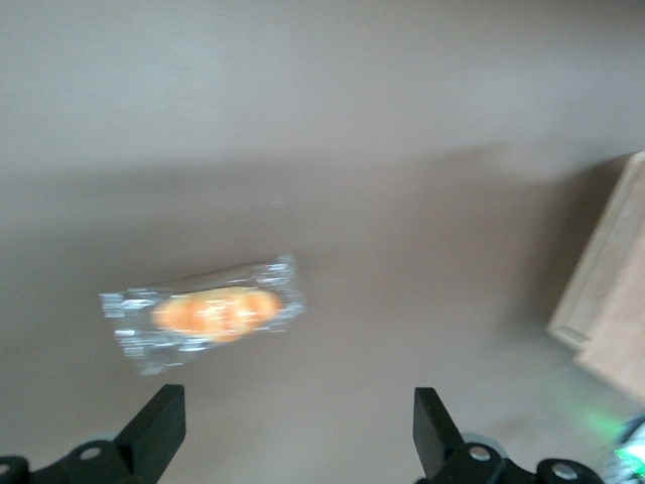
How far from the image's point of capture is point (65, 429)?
42.7cm

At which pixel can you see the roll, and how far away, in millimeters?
(207,312), 445 millimeters

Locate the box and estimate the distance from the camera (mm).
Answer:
(610,301), 626 mm

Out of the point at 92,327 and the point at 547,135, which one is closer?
the point at 92,327

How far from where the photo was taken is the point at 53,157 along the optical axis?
357 millimetres

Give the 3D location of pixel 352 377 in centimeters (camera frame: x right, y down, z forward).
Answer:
(3.9, 18.8, 56.4)

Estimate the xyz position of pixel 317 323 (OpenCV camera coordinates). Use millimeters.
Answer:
(-10, 100, 516)

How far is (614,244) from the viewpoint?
640 mm

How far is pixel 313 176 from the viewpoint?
457mm

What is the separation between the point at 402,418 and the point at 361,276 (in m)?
0.270

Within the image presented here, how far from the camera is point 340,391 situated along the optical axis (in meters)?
0.562

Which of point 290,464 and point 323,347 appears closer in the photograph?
point 323,347

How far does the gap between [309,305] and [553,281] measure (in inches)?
17.67

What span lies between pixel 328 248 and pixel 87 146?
10.91 inches

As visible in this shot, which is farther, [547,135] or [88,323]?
[547,135]

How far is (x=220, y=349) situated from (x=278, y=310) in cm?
8.4

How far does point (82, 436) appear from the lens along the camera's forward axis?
0.439m

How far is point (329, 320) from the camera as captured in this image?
1.712 feet

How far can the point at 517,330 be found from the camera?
67.5cm
